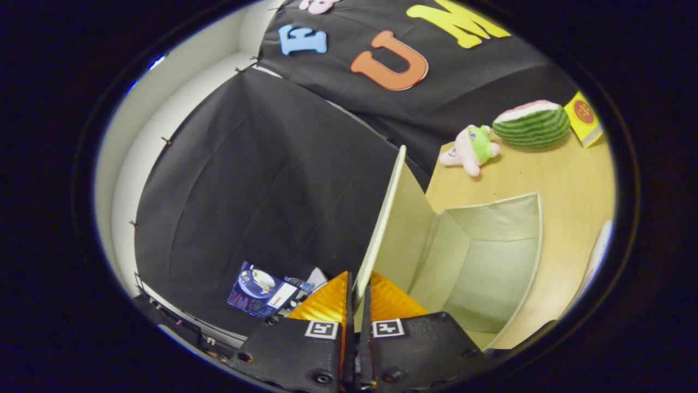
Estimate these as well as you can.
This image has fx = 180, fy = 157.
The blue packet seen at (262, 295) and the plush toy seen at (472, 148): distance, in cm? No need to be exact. I get 126 cm.
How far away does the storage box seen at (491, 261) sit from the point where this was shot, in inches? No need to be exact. Roughly 11 in from the viewpoint.
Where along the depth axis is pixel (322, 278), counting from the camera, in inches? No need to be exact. Roughly 36 in.
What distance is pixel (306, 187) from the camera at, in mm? Depth: 914 mm.
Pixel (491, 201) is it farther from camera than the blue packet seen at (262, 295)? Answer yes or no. No
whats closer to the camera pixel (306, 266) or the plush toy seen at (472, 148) The plush toy seen at (472, 148) is in front.
